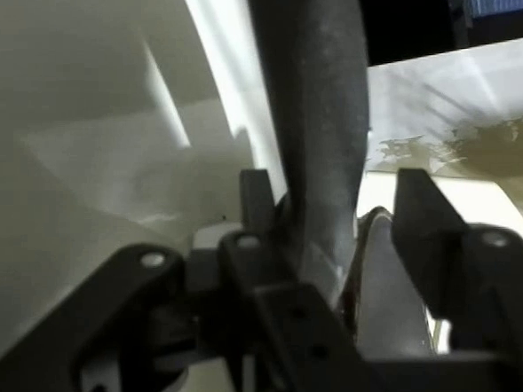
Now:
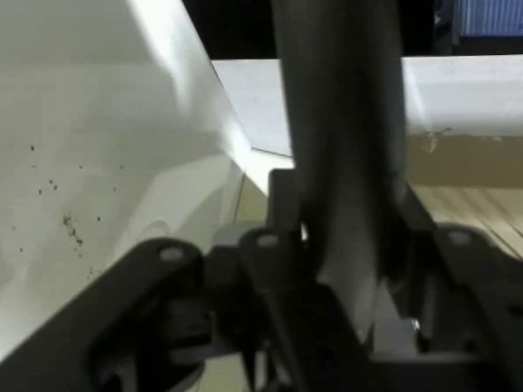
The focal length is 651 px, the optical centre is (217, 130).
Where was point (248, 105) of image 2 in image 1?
hidden
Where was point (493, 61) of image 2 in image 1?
out of view
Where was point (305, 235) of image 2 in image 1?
moved
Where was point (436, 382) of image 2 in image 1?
on the gripper
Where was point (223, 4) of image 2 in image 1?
hidden
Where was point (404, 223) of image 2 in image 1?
on the gripper
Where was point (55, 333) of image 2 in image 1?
on the gripper
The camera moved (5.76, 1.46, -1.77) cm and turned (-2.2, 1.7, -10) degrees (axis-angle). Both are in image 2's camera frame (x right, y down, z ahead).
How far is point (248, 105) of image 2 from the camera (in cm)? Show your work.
Same point in image 1: hidden, so can't triangulate
Estimated depth ≈ 85.4 cm
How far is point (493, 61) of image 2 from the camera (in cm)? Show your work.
Same point in image 1: out of view, so can't triangulate
Estimated depth ≈ 77.6 cm
